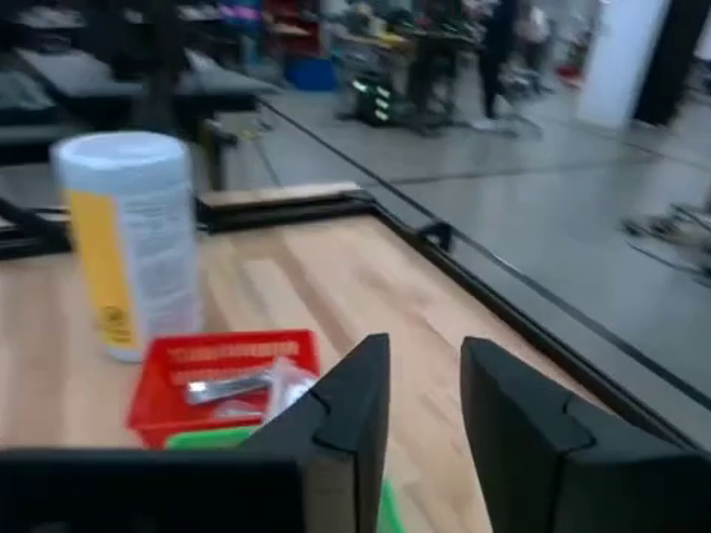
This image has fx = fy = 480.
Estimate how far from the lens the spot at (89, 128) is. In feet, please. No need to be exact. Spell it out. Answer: three feet
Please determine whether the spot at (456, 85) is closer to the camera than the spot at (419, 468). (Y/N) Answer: N
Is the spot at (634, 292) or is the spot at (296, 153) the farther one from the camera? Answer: the spot at (296, 153)
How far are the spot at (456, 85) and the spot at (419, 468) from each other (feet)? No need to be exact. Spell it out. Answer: nineteen feet
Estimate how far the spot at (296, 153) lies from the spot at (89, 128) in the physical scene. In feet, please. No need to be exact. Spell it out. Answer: eleven feet
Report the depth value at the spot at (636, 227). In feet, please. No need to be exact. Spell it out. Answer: eleven feet
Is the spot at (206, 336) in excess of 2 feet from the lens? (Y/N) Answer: N
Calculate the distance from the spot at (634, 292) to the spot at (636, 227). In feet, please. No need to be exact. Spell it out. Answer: three feet
